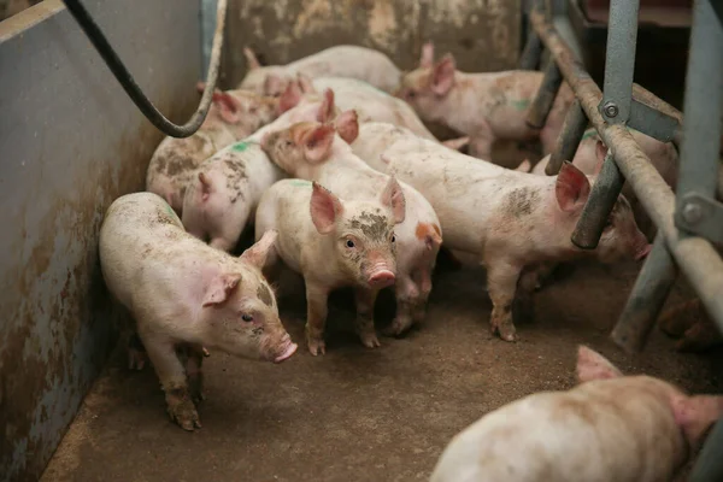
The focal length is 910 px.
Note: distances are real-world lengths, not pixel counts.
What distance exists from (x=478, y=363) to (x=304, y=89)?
231 centimetres

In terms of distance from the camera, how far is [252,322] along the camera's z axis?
10.7 ft

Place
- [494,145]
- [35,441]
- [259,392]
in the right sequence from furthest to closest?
[494,145] → [259,392] → [35,441]

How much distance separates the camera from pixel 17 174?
2.98m

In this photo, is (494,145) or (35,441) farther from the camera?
(494,145)

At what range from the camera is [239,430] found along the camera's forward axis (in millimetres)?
3484

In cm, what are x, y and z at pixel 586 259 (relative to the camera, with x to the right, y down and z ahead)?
(124, 10, 502)

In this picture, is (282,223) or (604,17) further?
(604,17)

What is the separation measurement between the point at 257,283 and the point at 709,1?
181 centimetres

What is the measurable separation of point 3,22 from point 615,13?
220cm

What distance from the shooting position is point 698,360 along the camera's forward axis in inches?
157

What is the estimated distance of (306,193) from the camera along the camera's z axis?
4.16 m

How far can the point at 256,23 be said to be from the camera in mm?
6715

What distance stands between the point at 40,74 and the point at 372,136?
212cm

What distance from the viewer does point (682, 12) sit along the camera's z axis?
6.90 meters

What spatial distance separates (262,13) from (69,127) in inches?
136

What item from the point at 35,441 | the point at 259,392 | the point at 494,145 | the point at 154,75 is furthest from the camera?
the point at 494,145

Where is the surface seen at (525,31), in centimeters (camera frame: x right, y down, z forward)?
(121, -154, 669)

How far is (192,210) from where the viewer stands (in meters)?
4.38

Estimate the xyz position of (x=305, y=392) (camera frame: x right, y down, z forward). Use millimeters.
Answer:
(-232, 627, 3758)

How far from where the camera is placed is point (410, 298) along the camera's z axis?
13.6 feet

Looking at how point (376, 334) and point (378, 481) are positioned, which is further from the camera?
point (376, 334)

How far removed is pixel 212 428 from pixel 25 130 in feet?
4.29
